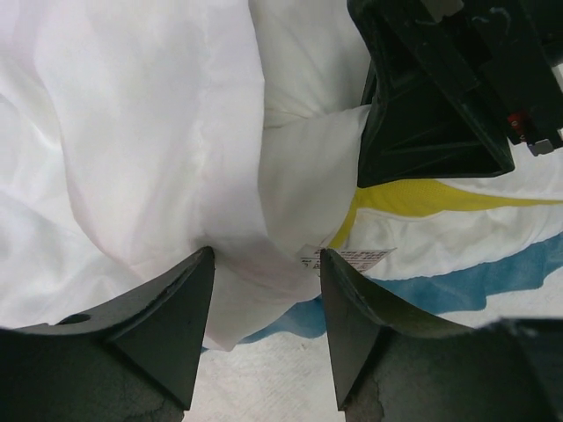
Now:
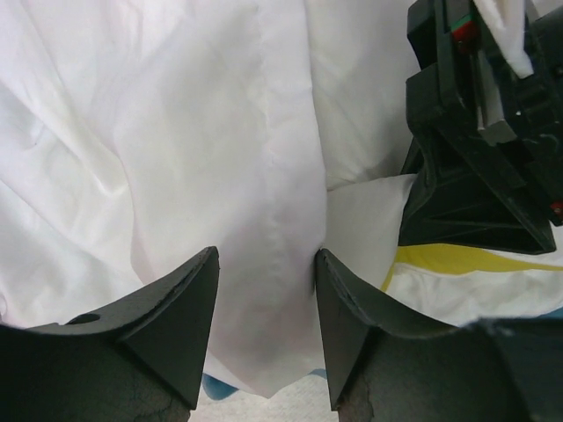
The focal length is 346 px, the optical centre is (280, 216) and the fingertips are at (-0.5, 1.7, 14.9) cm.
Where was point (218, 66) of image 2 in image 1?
out of view
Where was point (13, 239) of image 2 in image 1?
out of view
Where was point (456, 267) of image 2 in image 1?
[422, 209]
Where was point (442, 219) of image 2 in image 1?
[400, 148]
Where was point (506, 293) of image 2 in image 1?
[472, 235]
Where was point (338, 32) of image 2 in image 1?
out of view
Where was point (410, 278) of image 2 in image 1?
[376, 225]
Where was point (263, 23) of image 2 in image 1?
out of view
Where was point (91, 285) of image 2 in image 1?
[40, 248]
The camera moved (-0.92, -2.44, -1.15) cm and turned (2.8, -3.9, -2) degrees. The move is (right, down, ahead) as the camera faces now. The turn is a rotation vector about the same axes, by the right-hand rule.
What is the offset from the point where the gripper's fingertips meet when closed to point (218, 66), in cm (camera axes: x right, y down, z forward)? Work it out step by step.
In image 1: out of view, so can't triangulate
Depth ≈ 16.7 cm
Right of the camera = (x − centre x) × depth / focal length = (218 − 280) × 16.7 / 346 = -3.0 cm
Down from the camera = (y − centre y) × depth / focal length = (66 − 216) × 16.7 / 346 = -7.2 cm
From the fingertips = (right, down, depth) − fingertips = (-3.0, -7.2, 16.7) − (-0.5, 1.7, 14.9) = (-2.5, -8.9, 1.8) cm
Between the fingers? no
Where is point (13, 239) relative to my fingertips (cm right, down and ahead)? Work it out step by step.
In image 1: out of view, so can't triangulate
Depth ≈ 26.9 cm
Right of the camera ≈ -21.2 cm
Down from the camera ≈ 1.8 cm
From the fingertips = (right, down, depth) − fingertips = (-21.2, 1.8, 26.9) − (-0.5, 1.7, 14.9) = (-20.7, 0.1, 12.0) cm
Between the fingers? no
